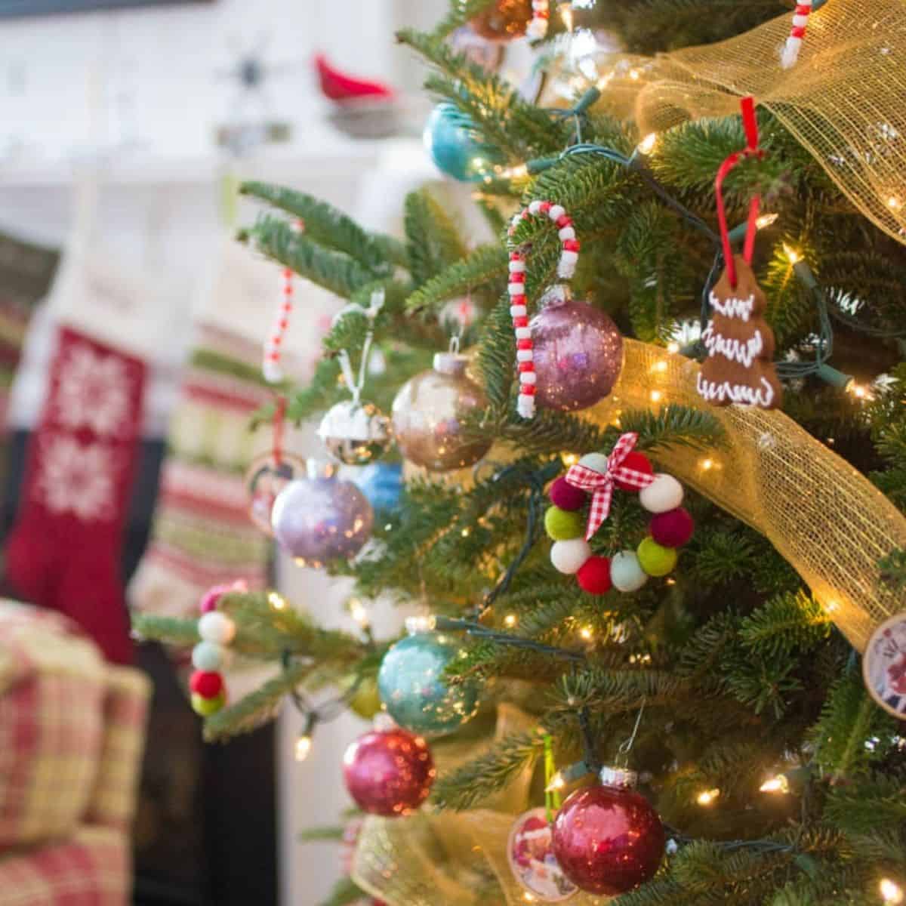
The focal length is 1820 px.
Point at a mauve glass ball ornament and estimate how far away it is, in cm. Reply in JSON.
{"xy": [608, 836], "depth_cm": 100.1}
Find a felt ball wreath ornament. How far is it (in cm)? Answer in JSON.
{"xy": [599, 500], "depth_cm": 100.1}
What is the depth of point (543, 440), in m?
1.089
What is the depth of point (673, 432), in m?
1.026
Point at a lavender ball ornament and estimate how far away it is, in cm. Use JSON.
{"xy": [574, 353], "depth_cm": 101.3}
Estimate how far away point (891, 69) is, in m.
1.003
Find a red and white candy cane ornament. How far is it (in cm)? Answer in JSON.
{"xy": [520, 291], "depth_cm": 99.5}
